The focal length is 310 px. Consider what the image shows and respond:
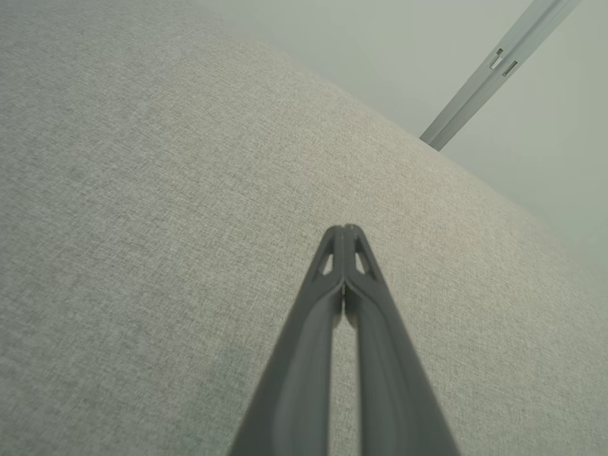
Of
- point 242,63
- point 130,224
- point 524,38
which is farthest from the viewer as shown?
point 524,38

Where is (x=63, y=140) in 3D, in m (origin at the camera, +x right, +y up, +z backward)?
(-0.134, 0.049, -0.181)

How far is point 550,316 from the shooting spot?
275 millimetres

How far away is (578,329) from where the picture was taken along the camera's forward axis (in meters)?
0.285

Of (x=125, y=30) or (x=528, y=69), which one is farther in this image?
(x=528, y=69)

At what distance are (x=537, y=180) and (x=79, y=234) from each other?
0.906 m

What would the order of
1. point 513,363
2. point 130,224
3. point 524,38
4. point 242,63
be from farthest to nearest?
point 524,38 > point 242,63 > point 513,363 > point 130,224

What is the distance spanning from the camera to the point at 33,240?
14.8cm

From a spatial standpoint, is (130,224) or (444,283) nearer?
(130,224)

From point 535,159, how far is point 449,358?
71.4 cm

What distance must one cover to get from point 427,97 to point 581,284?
46.7cm

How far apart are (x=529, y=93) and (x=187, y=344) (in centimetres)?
75.9

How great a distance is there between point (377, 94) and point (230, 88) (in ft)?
1.612

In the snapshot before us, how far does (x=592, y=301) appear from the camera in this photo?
13.36 inches

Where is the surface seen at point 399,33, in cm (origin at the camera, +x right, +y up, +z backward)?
(18.4, 37.7, -57.3)

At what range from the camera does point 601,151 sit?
0.629 meters

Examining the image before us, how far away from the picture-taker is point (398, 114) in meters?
0.694

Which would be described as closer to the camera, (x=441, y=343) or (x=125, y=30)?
(x=441, y=343)

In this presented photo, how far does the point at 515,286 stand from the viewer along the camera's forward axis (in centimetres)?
27.8

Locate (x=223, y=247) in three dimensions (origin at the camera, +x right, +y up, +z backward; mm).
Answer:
(-45, -11, -182)

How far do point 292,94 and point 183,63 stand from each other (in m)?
0.104

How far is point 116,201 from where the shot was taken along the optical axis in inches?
6.82

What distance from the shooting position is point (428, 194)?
0.313m
